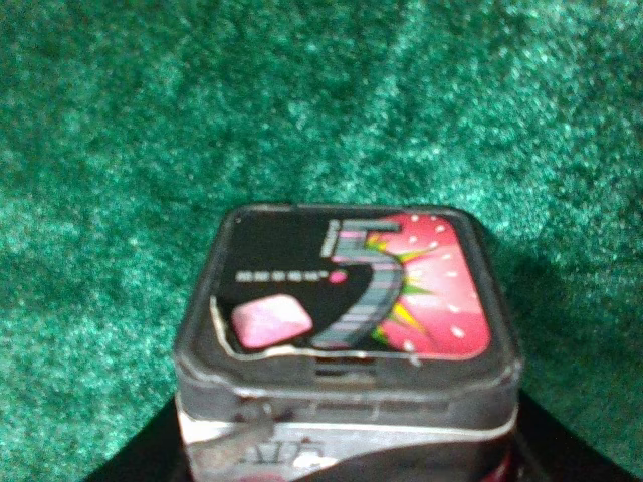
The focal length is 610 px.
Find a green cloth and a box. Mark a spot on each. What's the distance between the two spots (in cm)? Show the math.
Green cloth: at (155, 115), depth ≈ 9.7 cm
Box: at (347, 336), depth ≈ 7.4 cm
Gap across the image ≈ 4.3 cm
Depth gap = 9.7 − 7.4 = 2.3 cm
Total distance = √(gap across the image² + depth gap²) = √(4.3² + 2.3²) = 4.9 cm
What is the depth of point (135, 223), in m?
0.11
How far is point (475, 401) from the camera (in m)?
0.07
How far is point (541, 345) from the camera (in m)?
0.12
